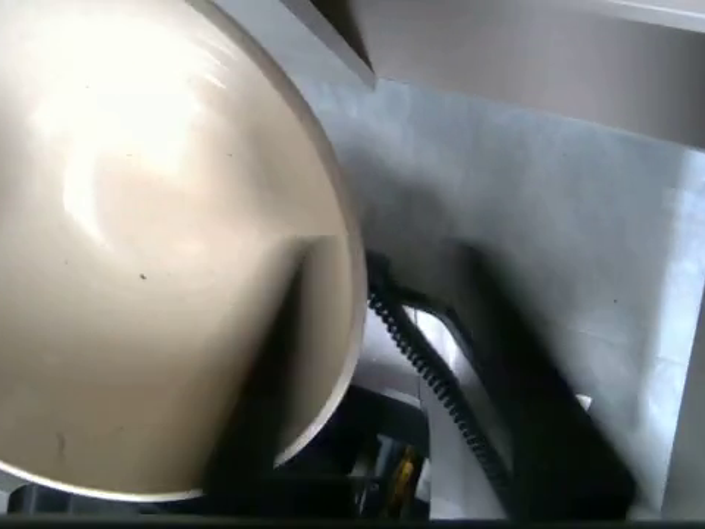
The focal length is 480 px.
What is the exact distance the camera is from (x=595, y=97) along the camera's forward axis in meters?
0.497

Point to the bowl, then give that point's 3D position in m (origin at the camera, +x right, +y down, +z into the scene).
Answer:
(106, 252), at (-0.071, -0.004, 0.140)

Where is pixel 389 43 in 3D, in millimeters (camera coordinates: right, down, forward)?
(43, -250, 542)

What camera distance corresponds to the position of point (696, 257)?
0.603 metres

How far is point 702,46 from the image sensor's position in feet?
1.505

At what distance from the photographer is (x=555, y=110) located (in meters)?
0.511

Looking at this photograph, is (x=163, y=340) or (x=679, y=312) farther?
(x=679, y=312)

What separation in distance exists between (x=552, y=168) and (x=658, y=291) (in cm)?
21.2

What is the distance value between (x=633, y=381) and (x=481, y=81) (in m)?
0.456

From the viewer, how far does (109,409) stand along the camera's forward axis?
128 millimetres

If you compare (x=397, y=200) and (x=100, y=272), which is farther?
(x=397, y=200)

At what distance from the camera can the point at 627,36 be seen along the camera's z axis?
1.560 feet

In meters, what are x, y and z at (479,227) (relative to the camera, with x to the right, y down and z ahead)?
(0.177, -0.052, 0.670)

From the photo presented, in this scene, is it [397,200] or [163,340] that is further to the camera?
[397,200]

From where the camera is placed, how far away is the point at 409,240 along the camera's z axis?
0.702 meters

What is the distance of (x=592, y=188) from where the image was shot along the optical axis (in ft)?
2.042

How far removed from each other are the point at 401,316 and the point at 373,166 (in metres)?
0.314

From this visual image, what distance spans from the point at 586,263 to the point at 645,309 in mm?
96
